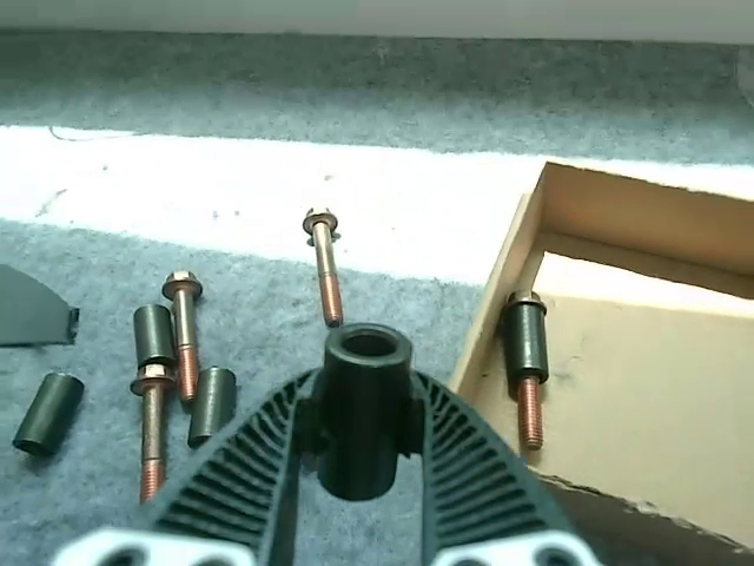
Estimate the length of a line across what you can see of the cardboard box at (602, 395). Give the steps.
Real span ≈ 16.1 cm
Edge pixels: (602, 172), (602, 533)
Apparent span = 533 − 172 = 361 px
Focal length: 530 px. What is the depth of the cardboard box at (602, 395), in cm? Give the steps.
Distance = focal length × real span / apparent span = 530 × 16.1 / 361 = 23.6 cm
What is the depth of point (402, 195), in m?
0.329
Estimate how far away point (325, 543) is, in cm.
21.3
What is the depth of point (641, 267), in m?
0.280
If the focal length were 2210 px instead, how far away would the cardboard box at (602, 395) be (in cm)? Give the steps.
Distance = focal length × real span / apparent span = 2210 × 16.1 / 361 = 98.6 cm
